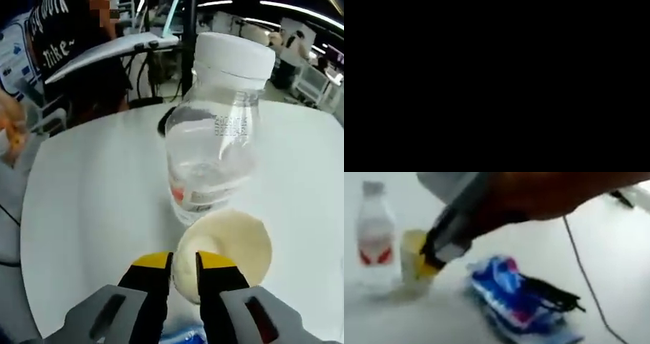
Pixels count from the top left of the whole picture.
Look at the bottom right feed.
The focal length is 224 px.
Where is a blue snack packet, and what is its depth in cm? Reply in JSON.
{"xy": [514, 307], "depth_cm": 34.0}
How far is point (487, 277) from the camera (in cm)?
36.8
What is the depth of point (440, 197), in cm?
22.1
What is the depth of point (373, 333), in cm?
26.0
